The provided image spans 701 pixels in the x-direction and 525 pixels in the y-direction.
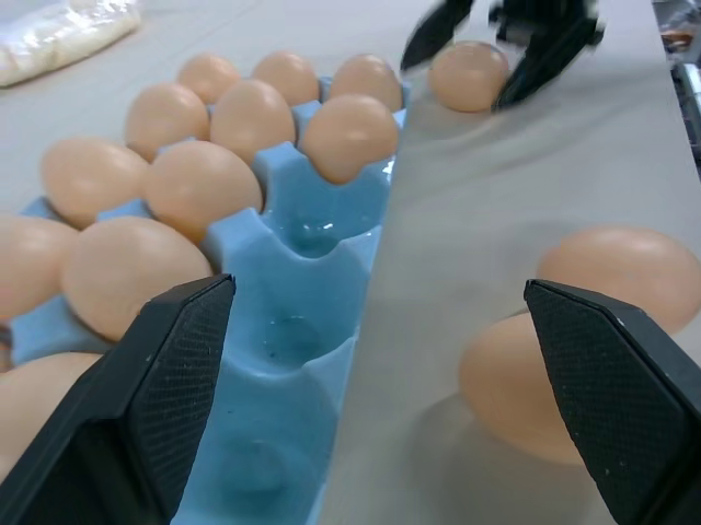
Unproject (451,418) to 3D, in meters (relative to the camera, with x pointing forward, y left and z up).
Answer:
(0.130, -0.031, -0.047)

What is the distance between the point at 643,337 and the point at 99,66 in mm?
463

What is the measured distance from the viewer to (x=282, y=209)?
170 millimetres

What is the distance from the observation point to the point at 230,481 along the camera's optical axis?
4.52 inches

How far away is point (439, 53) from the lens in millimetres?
252

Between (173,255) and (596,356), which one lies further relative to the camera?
(173,255)

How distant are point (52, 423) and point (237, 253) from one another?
3.43 inches

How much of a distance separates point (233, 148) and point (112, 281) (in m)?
0.087

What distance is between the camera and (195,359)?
0.078 meters

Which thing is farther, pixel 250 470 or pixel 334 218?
pixel 334 218

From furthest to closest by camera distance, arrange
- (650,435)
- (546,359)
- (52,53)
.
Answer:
(52,53)
(546,359)
(650,435)

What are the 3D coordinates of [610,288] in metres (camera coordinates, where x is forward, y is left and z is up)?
(0.124, -0.075, -0.007)

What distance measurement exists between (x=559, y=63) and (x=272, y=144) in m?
0.165

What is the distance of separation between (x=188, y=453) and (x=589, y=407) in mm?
70

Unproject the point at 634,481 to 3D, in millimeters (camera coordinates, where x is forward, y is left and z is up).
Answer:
(64, -43, -33)

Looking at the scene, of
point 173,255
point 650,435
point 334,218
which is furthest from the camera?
point 334,218

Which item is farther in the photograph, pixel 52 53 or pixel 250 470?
pixel 52 53

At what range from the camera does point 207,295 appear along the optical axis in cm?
8.7

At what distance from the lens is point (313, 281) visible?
5.75 inches

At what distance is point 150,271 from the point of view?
0.123 metres

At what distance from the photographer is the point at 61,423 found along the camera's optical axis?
2.17 inches

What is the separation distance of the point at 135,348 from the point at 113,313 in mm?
65

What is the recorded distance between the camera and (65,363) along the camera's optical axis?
10.5 centimetres
